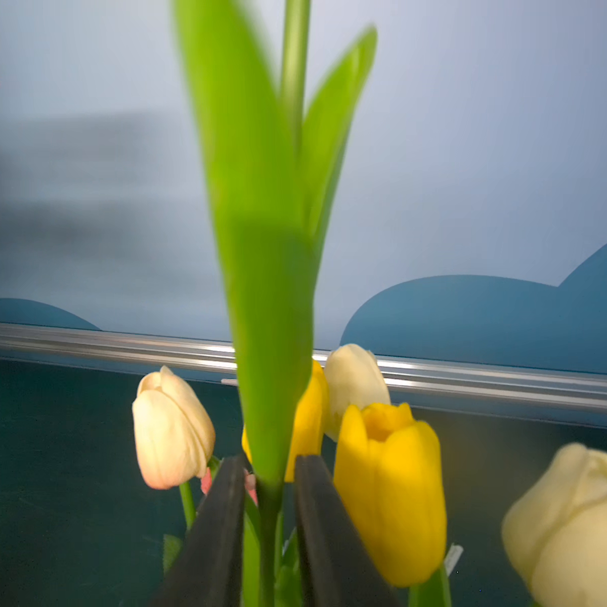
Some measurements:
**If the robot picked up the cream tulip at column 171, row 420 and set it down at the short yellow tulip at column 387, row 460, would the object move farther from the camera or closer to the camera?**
closer

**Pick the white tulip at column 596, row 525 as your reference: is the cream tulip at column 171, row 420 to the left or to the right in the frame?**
left

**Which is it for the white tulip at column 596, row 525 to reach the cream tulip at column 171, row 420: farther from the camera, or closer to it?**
farther

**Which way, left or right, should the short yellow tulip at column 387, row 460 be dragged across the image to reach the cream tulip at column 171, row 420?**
left

